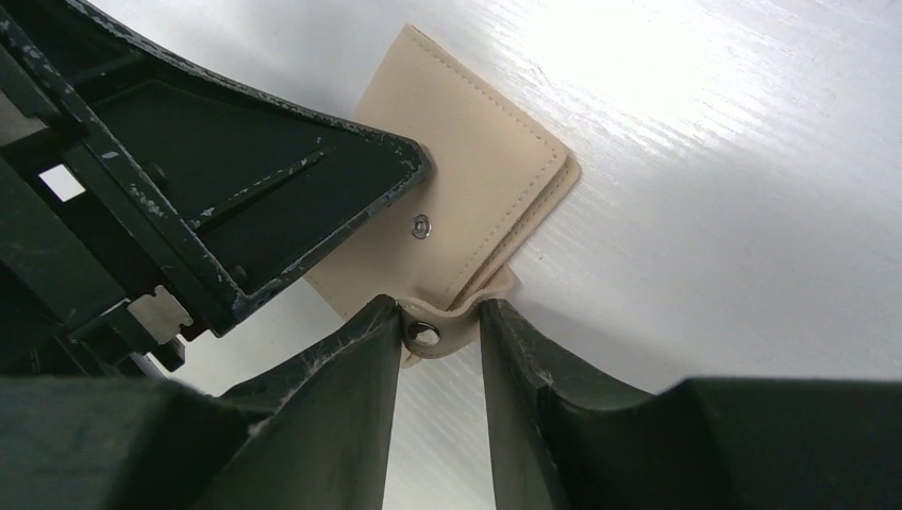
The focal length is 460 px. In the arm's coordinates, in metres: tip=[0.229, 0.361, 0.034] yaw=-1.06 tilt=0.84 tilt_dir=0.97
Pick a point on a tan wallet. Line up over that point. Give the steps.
Tan wallet: pixel (505, 175)
Spot straight below the gripper: (439, 309)
Gap right in the picture: about 0.014 m
Gap up in the picture: about 0.044 m
Picture right, in the arm's axes = (cos(yaw), sin(yaw)) = (cos(-1.06), sin(-1.06)) = (0.489, -0.872)
Picture up, in the arm's axes = (-sin(yaw), cos(yaw)) = (0.872, 0.489)
Move = gap right * picture right + gap up * picture up = 0.014 * (0.489, -0.872) + 0.044 * (0.872, 0.489) = (0.045, 0.009) m
New position = tip + move = (0.229, 0.361) + (0.045, 0.009) = (0.274, 0.370) m
Length of the move = sqrt(0.045^2 + 0.009^2) = 0.046 m
Lined up before moving (within 0.02 m)? 0.046 >= 0.02, so no
